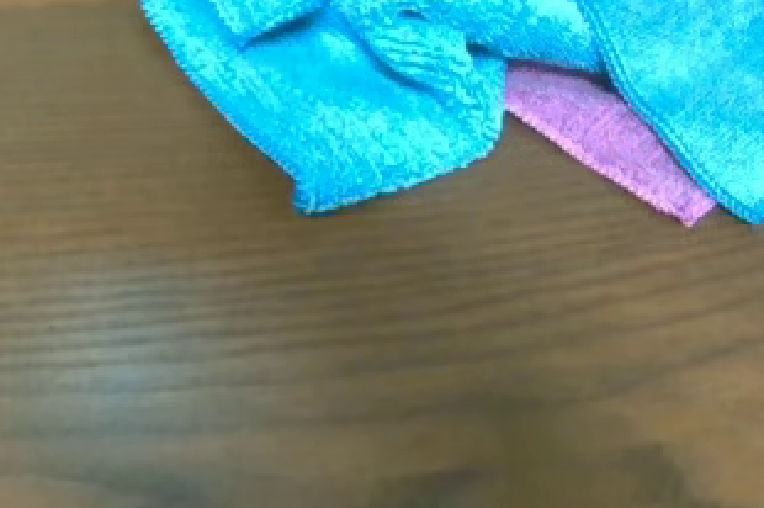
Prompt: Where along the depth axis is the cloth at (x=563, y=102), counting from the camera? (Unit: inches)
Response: 10.7

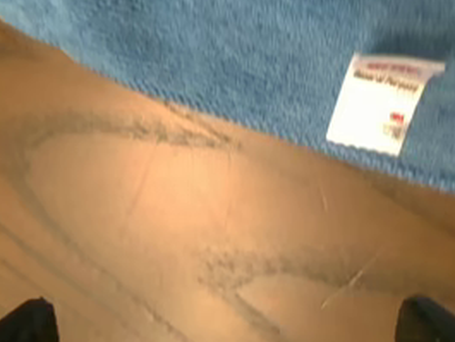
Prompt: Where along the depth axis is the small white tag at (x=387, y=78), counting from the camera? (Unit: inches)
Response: 6.1

